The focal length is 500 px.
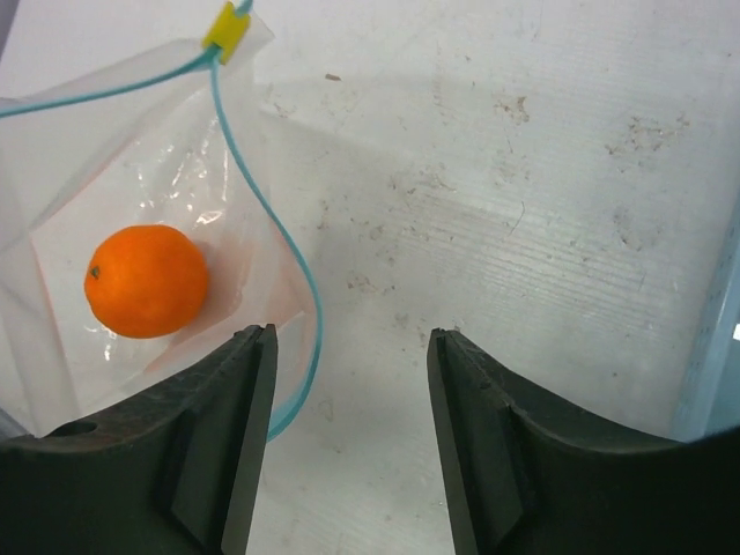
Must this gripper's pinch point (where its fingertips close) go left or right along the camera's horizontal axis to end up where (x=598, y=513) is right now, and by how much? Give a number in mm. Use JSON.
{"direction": "right", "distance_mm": 31}

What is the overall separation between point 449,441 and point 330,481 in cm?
19.8

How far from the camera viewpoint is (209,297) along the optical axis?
35.4 centimetres

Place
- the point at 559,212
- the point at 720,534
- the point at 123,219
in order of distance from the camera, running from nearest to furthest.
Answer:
the point at 720,534 → the point at 559,212 → the point at 123,219

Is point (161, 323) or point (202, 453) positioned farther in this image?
point (161, 323)

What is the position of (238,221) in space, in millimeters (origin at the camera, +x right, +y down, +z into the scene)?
(-93, -40, 352)

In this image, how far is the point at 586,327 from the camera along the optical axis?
0.255 m

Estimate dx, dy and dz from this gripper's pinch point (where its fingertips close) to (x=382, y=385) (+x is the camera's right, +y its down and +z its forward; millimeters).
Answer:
(13, 46, 147)

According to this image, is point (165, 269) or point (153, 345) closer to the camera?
point (165, 269)

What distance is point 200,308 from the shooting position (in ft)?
1.106

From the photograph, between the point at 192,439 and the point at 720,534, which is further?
the point at 192,439

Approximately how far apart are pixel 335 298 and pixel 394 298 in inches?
1.55

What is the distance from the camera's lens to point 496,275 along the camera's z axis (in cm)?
27.6

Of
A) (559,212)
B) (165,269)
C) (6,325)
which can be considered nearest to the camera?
(559,212)

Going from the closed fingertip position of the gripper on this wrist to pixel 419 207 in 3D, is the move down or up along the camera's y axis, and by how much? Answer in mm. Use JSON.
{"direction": "up", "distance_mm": 60}

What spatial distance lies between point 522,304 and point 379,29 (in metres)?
0.198

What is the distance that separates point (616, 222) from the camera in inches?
10.05

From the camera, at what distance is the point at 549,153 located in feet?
0.893

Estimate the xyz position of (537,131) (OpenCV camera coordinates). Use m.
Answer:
(0.091, -0.080, 0.276)

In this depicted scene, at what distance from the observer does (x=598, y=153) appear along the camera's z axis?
0.262m

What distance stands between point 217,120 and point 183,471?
0.340 meters

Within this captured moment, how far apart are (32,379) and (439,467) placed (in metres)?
0.361

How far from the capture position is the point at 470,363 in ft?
0.360

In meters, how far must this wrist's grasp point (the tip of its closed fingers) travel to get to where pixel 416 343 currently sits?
0.146

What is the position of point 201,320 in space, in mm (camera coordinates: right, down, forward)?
(-120, 31, 354)

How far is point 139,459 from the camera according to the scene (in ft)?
0.201

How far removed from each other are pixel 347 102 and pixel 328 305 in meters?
0.133
